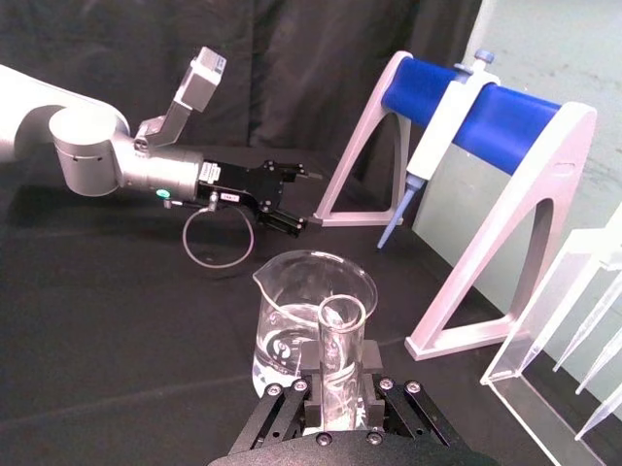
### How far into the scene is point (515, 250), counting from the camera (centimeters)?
82.2

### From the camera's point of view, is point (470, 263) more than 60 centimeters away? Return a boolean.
False

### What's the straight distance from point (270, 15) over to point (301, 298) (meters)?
0.637

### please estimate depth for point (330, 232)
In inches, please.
24.4

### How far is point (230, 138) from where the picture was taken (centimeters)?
86.9

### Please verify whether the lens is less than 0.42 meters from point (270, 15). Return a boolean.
False

